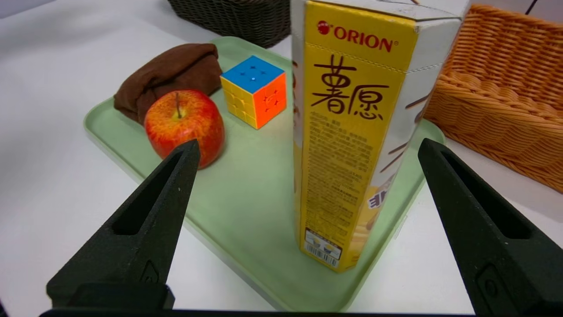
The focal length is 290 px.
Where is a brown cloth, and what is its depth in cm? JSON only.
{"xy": [184, 68], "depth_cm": 34.7}
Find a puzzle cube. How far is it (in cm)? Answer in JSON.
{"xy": [253, 82], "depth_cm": 32.1}
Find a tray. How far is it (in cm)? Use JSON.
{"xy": [239, 214], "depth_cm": 28.1}
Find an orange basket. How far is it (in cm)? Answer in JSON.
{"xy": [495, 107], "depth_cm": 25.1}
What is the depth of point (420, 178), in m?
0.300
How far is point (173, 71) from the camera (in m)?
0.334
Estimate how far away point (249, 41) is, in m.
0.458
